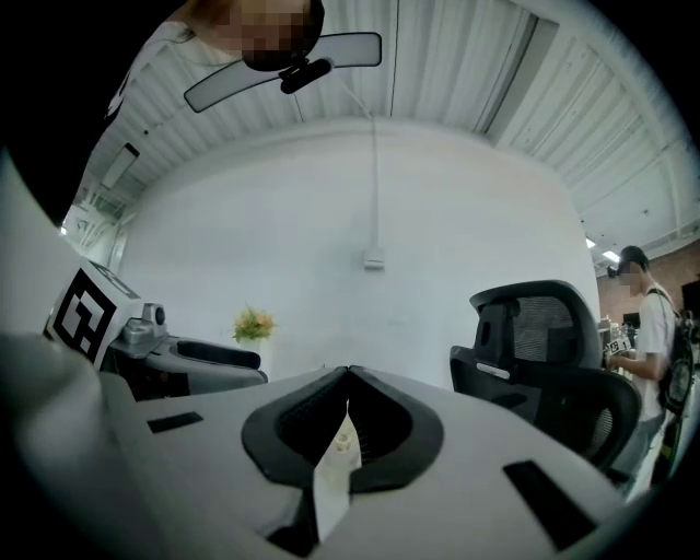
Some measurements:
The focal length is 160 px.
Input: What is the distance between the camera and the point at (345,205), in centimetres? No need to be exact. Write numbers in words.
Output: Seventy-five centimetres
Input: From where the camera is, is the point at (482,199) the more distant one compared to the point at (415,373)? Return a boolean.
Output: True
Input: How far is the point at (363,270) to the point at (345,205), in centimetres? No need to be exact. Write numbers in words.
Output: Thirty-four centimetres
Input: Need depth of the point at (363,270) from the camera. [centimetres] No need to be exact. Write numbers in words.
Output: Sixty-eight centimetres
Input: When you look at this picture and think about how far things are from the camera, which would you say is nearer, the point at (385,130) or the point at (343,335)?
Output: The point at (343,335)
